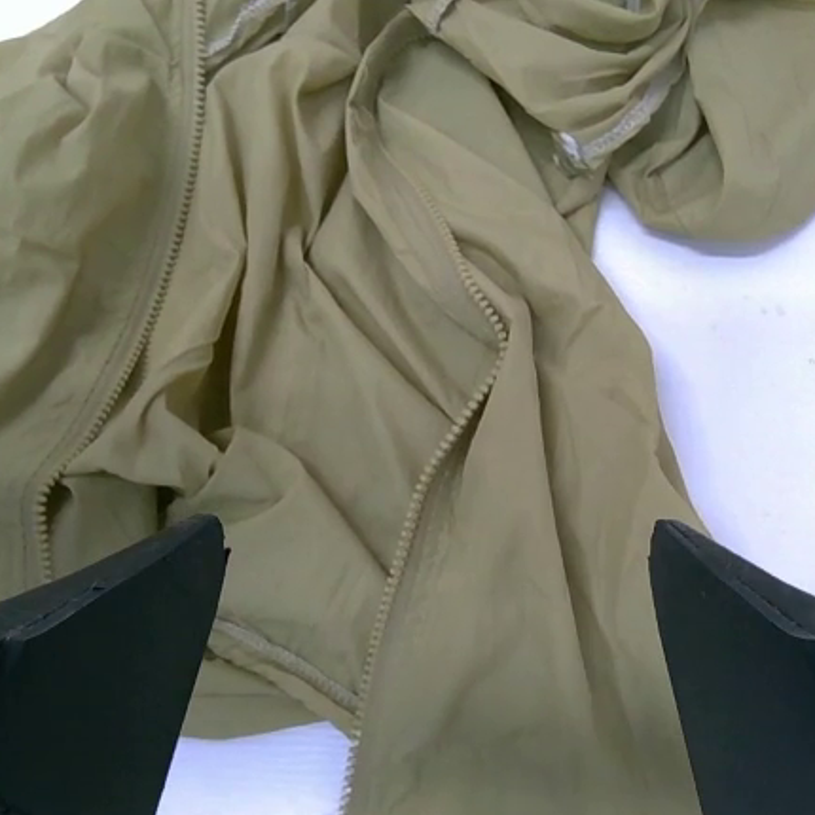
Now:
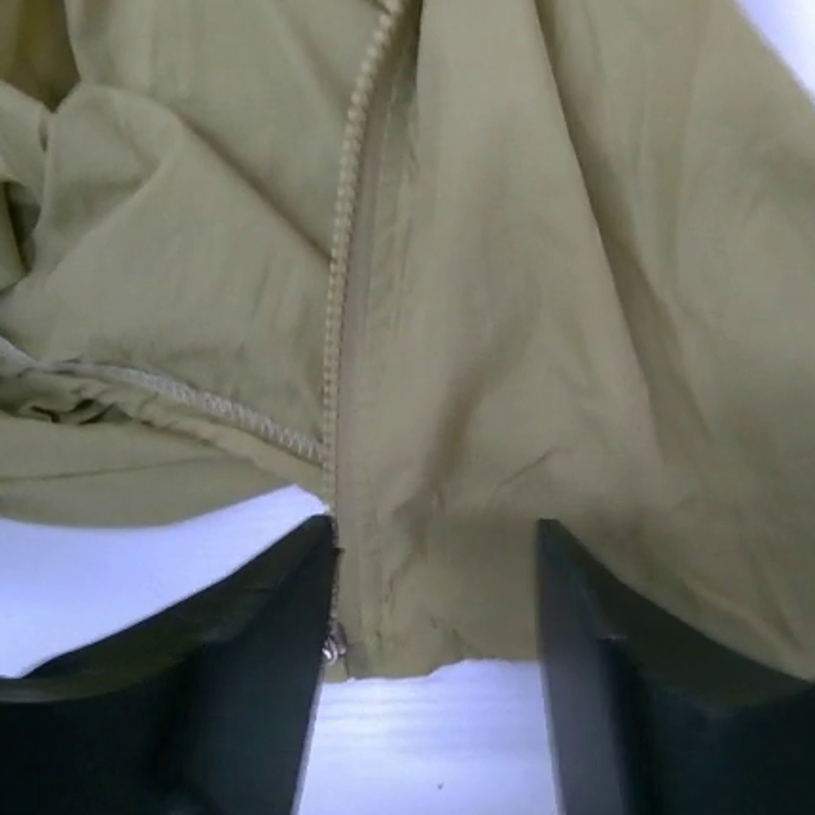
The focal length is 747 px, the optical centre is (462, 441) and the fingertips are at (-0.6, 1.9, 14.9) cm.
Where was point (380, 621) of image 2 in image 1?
out of view
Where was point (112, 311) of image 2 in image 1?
[229, 584]
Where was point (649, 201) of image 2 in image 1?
[602, 574]
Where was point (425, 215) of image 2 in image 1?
[456, 554]
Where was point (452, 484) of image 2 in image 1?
[446, 741]
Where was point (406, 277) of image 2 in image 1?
[437, 593]
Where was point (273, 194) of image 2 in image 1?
[351, 516]
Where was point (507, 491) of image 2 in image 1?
[485, 752]
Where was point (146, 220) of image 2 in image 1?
[267, 528]
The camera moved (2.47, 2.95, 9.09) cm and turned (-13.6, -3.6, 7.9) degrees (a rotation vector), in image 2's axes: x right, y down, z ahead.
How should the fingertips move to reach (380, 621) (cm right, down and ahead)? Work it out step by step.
Same point in image 1: out of view, so can't triangulate
Depth by eye ≈ 20.3 cm
Right of the camera = (x − centre x) × depth / focal length = (380 − 462) × 20.3 / 747 = -2.2 cm
Down from the camera = (y − centre y) × depth / focal length = (621 − 441) × 20.3 / 747 = 4.9 cm
Offset = (right, down, depth) − fingertips = (-2.2, 4.9, 20.3) − (-0.6, 1.9, 14.9) = (-1.6, 3.0, 5.4) cm
Would closing now pinch that exact spot? no
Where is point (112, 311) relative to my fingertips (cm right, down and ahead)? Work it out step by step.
Same point in image 1: (229, 584)
Lens distortion: small
Corrected for the turn = (229, 584) rotated by (13.6, 3.6, -7.9) degrees = (293, 431)
Disparity in x = 293 − 112 = 181 px
Pixels from centre = 293 − 462 = -169 px
Depth = (focal length × move right − pixels from centre × move ahead) / disparity = (747 × 2.47 − (-169) × 9.09) / 181 = (1845.09 − (-1536.21)) / 181 = 3381.3 / 181 = 18.7 cm
Right of the camera = (x − centre x) × depth / focal length = (112 − 462) × 18.7 / 747 = -8.8 cm
Down from the camera = (y − centre y) × depth / focal length = (311 − 441) × 18.7 / 747 = -3.3 cm
Offset = (right, down, depth) − fingertips = (-8.8, -3.3, 18.7) − (-0.6, 1.9, 14.9) = (-8.2, -5.2, 3.8) cm
Would closing now pinch that exact spot? no
